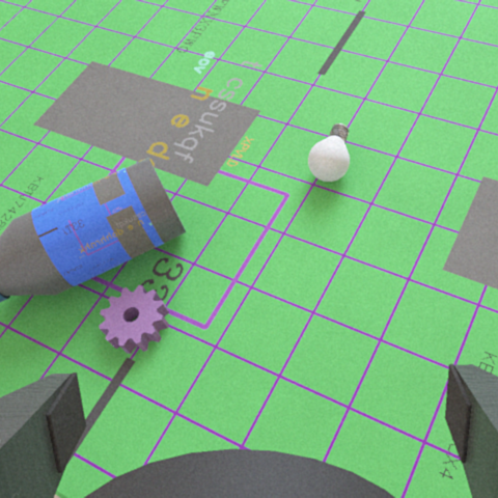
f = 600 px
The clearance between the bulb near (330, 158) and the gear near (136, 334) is 12.1 cm.
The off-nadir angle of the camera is 34 deg.
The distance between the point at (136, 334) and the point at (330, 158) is 15.4 cm.
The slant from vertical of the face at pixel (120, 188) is 85 deg.
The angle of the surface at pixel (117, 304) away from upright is 90 deg.
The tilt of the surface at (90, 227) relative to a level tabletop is 38 deg.
